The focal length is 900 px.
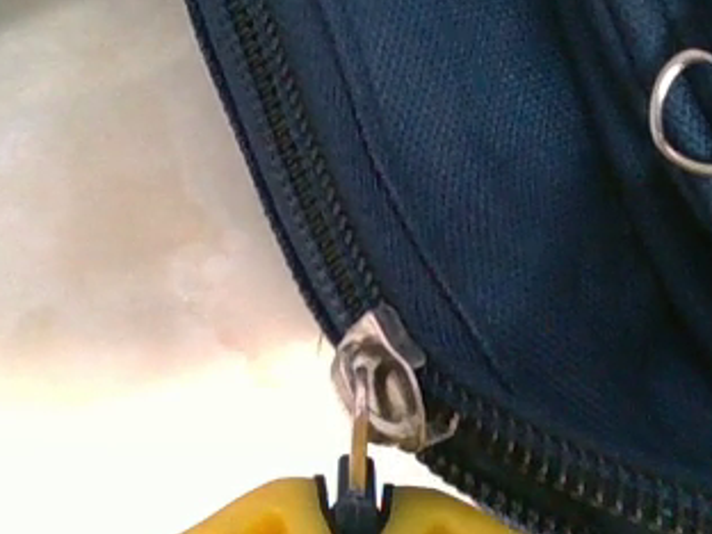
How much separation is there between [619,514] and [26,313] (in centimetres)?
8.8

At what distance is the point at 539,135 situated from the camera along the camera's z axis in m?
0.12

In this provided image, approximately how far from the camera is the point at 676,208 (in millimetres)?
123

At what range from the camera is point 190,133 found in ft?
0.43

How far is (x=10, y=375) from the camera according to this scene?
13.4cm

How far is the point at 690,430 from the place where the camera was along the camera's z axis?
12.2 cm

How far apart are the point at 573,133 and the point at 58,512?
9.5cm

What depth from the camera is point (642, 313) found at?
127 mm

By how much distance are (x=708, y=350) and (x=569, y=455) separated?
4.2 cm

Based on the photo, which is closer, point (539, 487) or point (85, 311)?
point (539, 487)

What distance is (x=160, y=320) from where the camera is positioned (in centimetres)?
13.4

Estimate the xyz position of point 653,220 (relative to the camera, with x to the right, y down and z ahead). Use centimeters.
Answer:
(4.1, -0.7, 12.3)

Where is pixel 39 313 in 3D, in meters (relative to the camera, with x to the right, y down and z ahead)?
(-0.047, 0.007, 0.133)

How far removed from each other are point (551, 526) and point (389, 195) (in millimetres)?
45

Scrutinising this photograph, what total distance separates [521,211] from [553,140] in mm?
11

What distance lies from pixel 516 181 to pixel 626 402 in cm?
3.3

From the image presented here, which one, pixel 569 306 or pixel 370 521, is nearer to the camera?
pixel 370 521

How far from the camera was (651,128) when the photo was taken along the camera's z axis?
0.12 metres

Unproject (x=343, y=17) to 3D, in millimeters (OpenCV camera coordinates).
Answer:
(-2, -32, 114)

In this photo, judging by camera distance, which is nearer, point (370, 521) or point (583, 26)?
point (370, 521)

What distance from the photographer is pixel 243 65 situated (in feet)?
0.37
